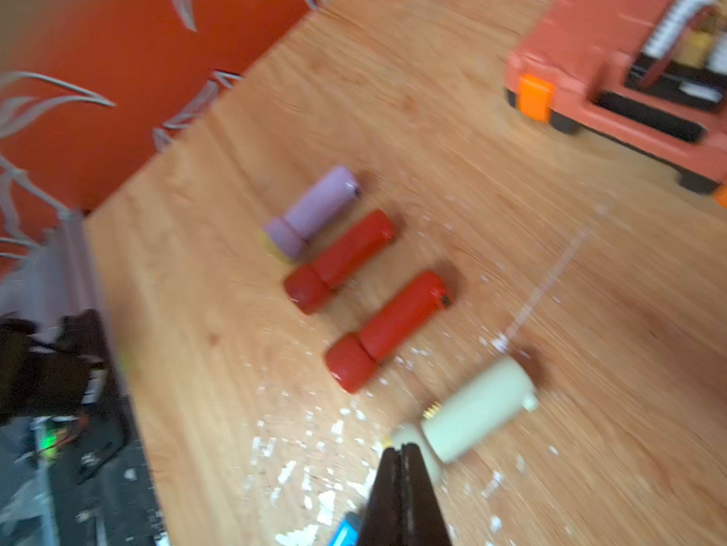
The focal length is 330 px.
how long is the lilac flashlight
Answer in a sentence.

The overall length of the lilac flashlight works out to 11.2 cm.

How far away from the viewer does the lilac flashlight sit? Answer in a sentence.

The distance from the camera to the lilac flashlight is 36.5 cm.

